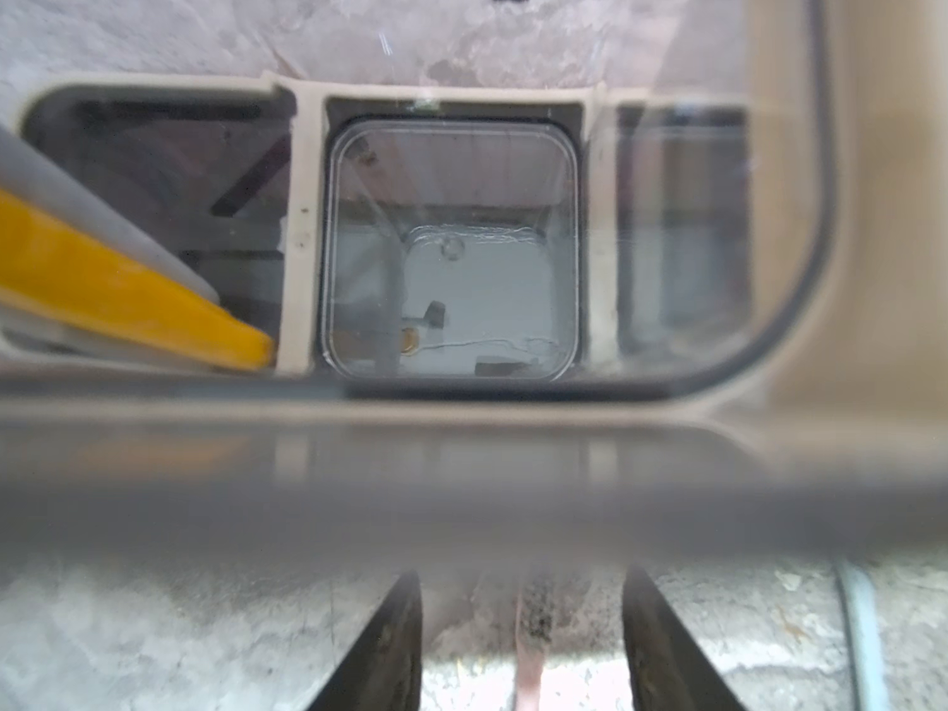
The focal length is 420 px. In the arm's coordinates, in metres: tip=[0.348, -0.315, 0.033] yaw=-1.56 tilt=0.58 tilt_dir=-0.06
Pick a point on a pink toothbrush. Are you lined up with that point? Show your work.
Pink toothbrush: at (527, 668)
Where the gripper would land: (518, 550)
Offset right in the image ≈ 0.002 m
Offset up in the image ≈ -0.028 m
Image right, in the arm's axes = (cos(yaw), sin(yaw)) = (cos(-1.56), sin(-1.56)) = (0.011, -1.000)
Image up, in the arm's axes = (-sin(yaw), cos(yaw)) = (1.000, 0.011)
Move = offset right × image right + offset up × image up = 0.002 × (0.011, -1.000) + (-0.028) × (1.000, 0.011) = (-0.028, -0.002) m
New position = tip + move = (0.348, -0.315) + (-0.028, -0.002) = (0.320, -0.317) m
Length of the move = √((-0.028)² + (-0.002)²) = 0.028 m
Lined up (within 0.02 m)? 0.028 ≥ 0.02, so no
